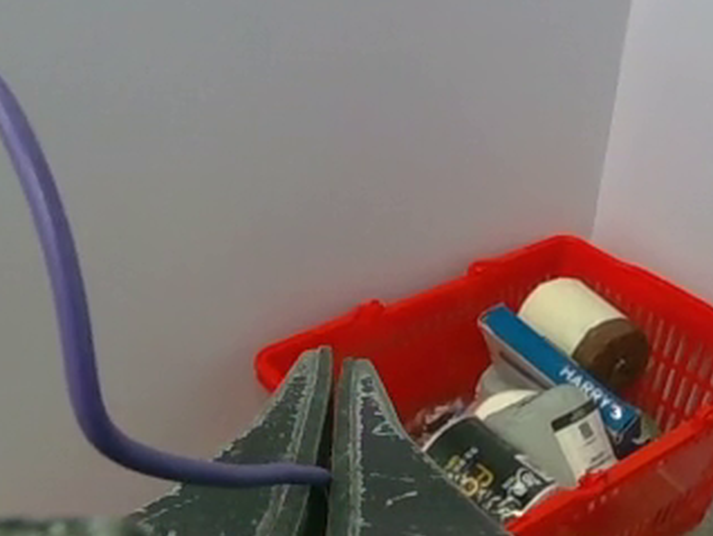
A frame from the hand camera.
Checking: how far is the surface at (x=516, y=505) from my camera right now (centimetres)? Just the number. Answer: 69.4
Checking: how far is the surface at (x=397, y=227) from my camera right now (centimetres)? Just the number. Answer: 90.2
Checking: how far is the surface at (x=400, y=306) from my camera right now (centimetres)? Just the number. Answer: 93.3
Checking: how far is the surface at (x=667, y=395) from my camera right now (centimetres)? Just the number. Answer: 98.2
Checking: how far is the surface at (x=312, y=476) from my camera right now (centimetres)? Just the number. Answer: 9.2
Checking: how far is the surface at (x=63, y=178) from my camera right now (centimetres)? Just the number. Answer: 66.9
